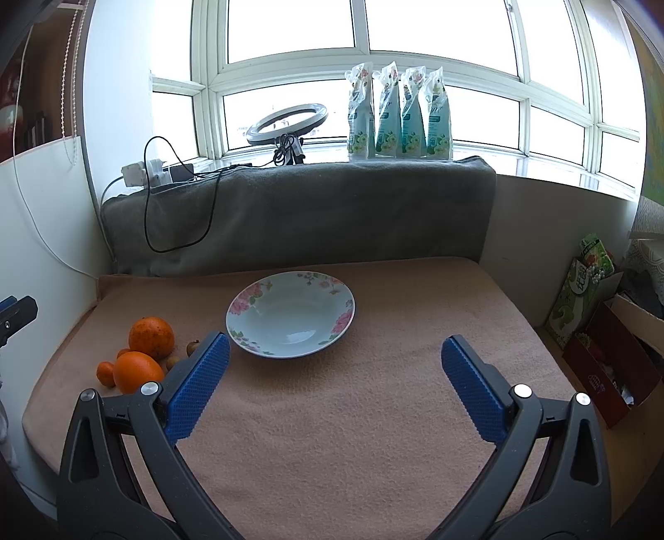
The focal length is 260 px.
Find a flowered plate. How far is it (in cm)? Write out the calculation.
Position in the image: (289, 314)
Endpoints: (226, 326), (354, 303)
Size in pixels = √((354 - 226)² + (326 - 303)²) = 130 px
Real size ≈ 17.8 cm
Distance = focal length × real size / size in pixels = 260 × 17.8 / 130 = 35.6 cm
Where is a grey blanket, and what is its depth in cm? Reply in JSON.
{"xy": [367, 210], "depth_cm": 41.3}
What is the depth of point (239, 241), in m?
0.412
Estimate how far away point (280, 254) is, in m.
0.437
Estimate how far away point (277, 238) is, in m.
0.419
